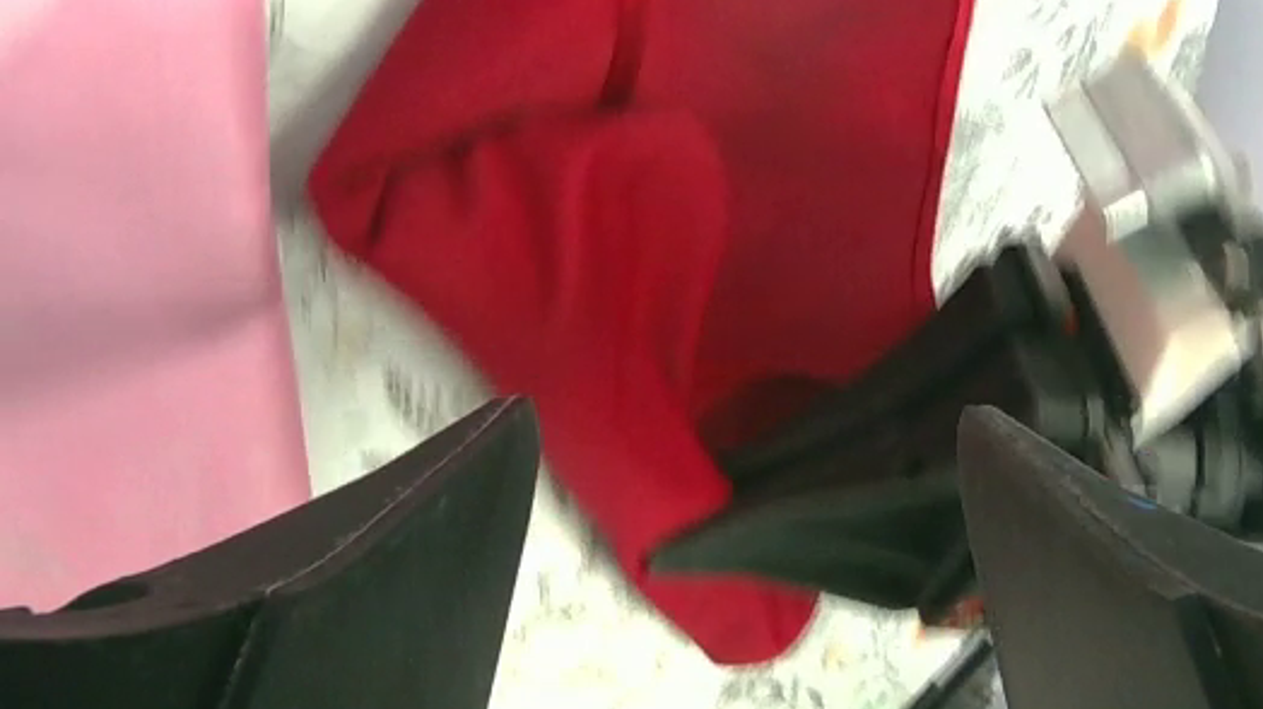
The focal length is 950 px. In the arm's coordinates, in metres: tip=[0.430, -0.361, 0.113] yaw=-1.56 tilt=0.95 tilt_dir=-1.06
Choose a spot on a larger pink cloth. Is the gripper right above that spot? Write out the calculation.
Larger pink cloth: at (148, 367)
Where the gripper would land: (460, 289)
Error right in the picture ~ -0.056 m
Error up in the picture ~ 0.004 m
Picture right, in the arm's axes = (cos(yaw), sin(yaw)) = (cos(-1.56), sin(-1.56)) = (0.011, -1.000)
Picture up, in the arm's axes = (-sin(yaw), cos(yaw)) = (1.000, 0.011)
Move = error right * picture right + error up * picture up = -0.056 * (0.011, -1.000) + 0.004 * (1.000, 0.011) = (0.003, 0.056) m
Goal = tip + move = (0.430, -0.361) + (0.003, 0.056) = (0.433, -0.305) m
Distance to move = sqrt(0.003**2 + 0.056**2) = 0.056 m
Lined up (within 0.02 m)? 0.056 >= 0.02, so no
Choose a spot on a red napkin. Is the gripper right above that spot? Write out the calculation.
Red napkin: at (639, 155)
Where the gripper would land: (460, 289)
Error right in the picture ~ 0.051 m
Error up in the picture ~ 0.015 m
Picture right, in the arm's axes = (cos(yaw), sin(yaw)) = (cos(-1.56), sin(-1.56)) = (0.011, -1.000)
Picture up, in the arm's axes = (-sin(yaw), cos(yaw)) = (1.000, 0.011)
Move = error right * picture right + error up * picture up = 0.051 * (0.011, -1.000) + 0.015 * (1.000, 0.011) = (0.016, -0.051) m
Goal = tip + move = (0.430, -0.361) + (0.016, -0.051) = (0.446, -0.412) m
Distance to move = sqrt(0.016**2 + (-0.051)**2) = 0.053 m
Lined up (within 0.02 m)? 0.053 >= 0.02, so no
